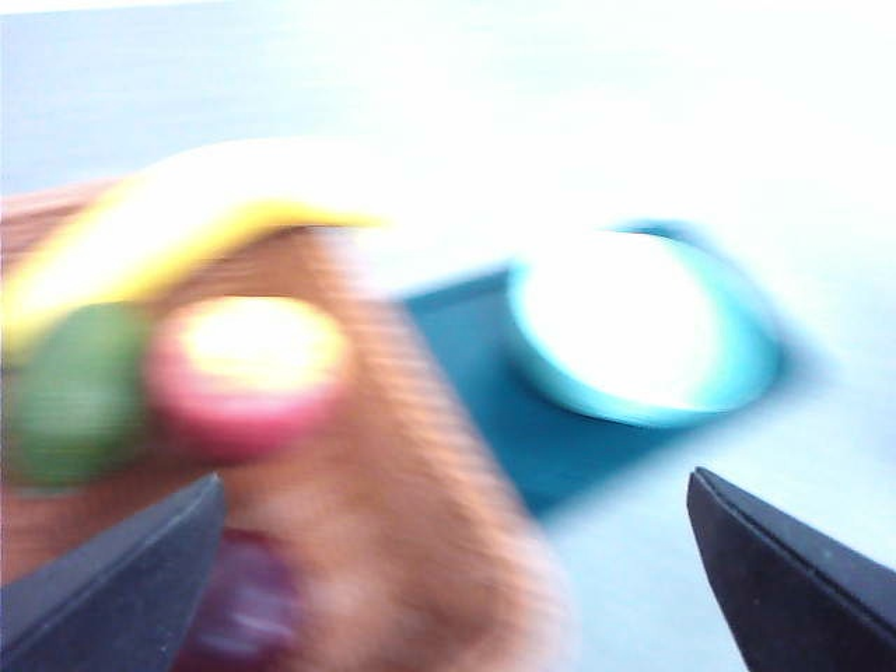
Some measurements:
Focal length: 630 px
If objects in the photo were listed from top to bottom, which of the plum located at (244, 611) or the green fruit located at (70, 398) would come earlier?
the green fruit

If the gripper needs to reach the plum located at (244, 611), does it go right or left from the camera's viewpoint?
left

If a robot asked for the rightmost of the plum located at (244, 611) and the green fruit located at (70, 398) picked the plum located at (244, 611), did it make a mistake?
no

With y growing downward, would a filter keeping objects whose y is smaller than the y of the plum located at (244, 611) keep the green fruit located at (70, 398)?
yes

